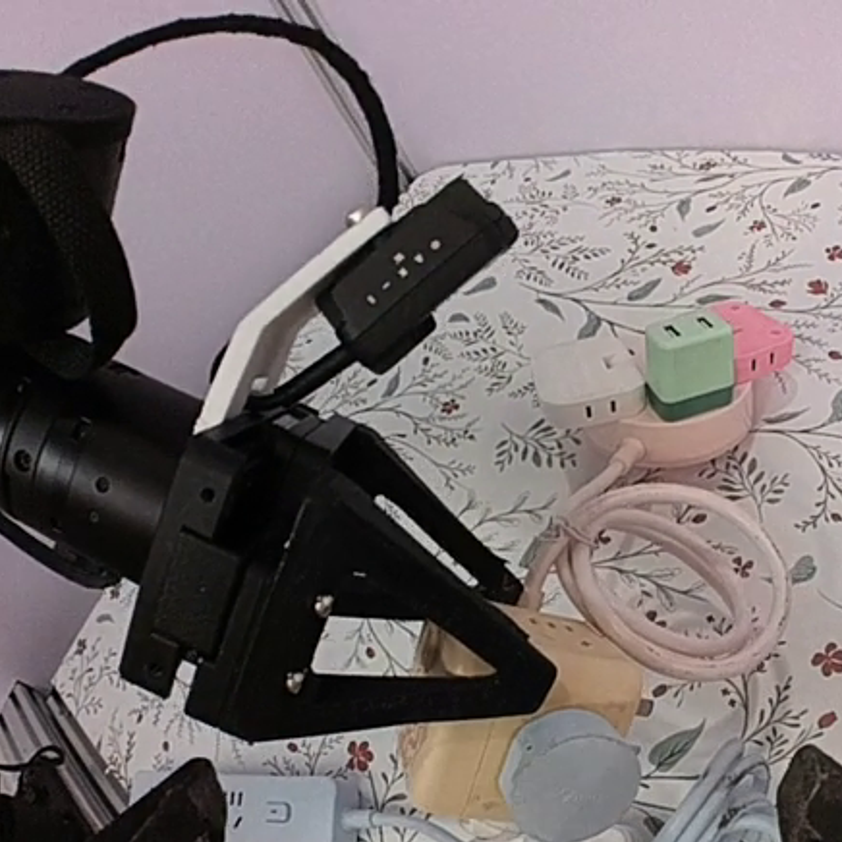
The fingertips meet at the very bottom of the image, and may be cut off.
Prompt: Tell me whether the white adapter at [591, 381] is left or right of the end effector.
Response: right

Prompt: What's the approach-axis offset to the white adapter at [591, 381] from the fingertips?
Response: 10 inches

